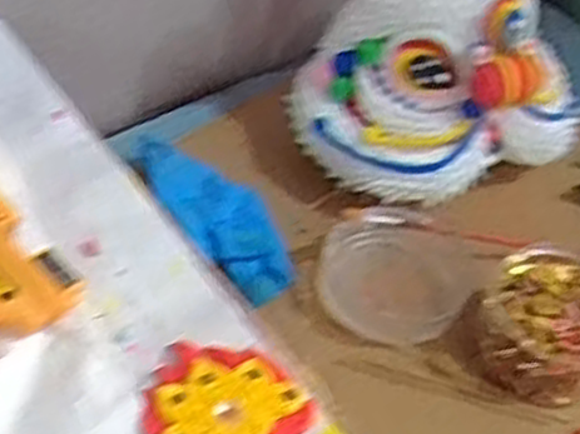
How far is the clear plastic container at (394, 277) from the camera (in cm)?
70.3
